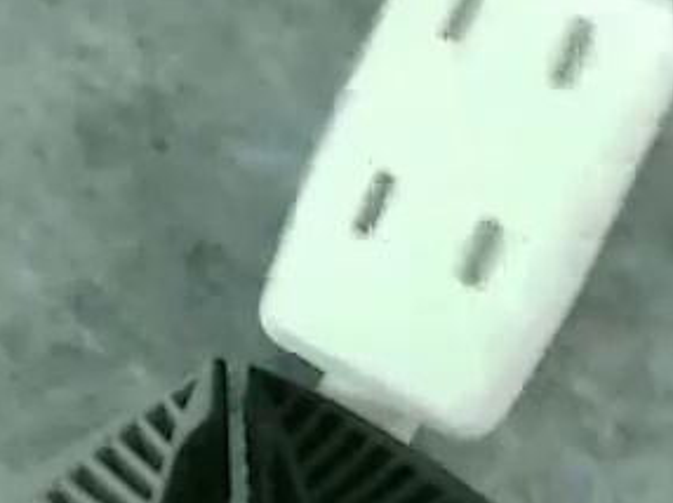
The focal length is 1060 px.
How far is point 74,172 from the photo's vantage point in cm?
12.2

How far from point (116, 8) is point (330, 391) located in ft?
0.162

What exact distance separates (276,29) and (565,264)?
4.4 centimetres

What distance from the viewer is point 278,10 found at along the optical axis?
0.123 meters

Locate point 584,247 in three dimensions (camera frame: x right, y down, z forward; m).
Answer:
(0.026, 0.000, 0.110)

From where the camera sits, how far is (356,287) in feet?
0.350

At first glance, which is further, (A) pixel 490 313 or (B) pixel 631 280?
(B) pixel 631 280

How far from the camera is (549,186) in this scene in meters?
0.107

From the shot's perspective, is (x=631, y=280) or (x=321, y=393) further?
(x=631, y=280)

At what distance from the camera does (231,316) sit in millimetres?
128

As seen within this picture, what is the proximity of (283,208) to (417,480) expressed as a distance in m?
0.040

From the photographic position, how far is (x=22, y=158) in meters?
0.120

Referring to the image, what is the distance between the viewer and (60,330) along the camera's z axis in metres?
0.124

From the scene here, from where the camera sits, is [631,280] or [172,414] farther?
[631,280]

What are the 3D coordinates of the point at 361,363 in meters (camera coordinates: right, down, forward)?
(0.002, 0.011, 0.107)

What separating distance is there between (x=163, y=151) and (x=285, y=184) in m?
0.015

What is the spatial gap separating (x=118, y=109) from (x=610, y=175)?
0.182ft

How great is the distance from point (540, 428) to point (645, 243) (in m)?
0.028

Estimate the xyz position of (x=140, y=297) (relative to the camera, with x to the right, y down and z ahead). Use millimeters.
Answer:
(-23, 5, 126)

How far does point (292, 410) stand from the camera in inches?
4.44

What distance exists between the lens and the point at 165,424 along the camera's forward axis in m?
0.113
